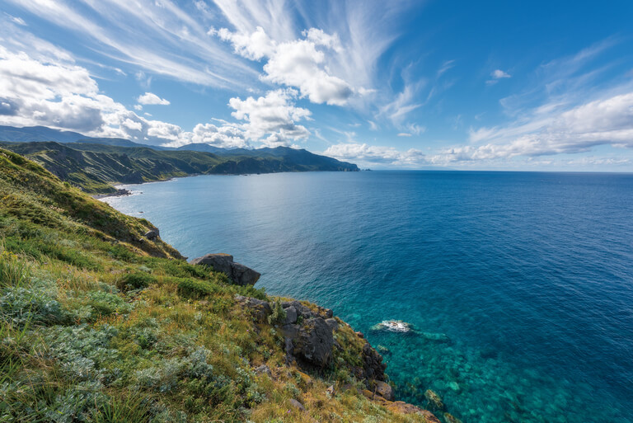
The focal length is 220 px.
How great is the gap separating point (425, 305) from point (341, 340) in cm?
2365

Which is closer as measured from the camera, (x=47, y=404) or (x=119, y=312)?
(x=47, y=404)

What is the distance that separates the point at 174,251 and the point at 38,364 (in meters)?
35.2

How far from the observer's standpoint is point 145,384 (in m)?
6.46

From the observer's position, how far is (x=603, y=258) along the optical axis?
4912 cm

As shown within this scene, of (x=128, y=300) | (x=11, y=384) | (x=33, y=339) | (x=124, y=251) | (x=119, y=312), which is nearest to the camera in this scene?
(x=11, y=384)

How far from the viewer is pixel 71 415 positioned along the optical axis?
4.77 m

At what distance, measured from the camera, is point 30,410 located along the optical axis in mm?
4418

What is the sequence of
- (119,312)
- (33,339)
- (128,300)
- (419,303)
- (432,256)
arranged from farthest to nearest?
(432,256) > (419,303) > (128,300) > (119,312) > (33,339)

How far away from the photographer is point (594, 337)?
29.7 metres

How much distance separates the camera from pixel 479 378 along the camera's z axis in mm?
26328

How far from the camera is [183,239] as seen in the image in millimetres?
66438

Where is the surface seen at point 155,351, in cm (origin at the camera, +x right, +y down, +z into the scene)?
(-598, 520, 817)

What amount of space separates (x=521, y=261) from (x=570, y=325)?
2002 cm

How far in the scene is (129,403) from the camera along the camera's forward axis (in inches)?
225

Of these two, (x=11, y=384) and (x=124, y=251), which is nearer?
(x=11, y=384)

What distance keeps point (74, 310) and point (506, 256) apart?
69.9 meters

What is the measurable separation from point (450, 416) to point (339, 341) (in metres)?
13.2

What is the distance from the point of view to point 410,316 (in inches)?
1446

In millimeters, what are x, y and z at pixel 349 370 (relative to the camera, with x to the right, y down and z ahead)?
(2932, 13970, 19328)

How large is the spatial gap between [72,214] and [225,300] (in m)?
27.5

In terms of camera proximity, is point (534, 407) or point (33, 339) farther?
point (534, 407)

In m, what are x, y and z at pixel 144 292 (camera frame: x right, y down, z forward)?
(-10.07, 4.73, 12.89)
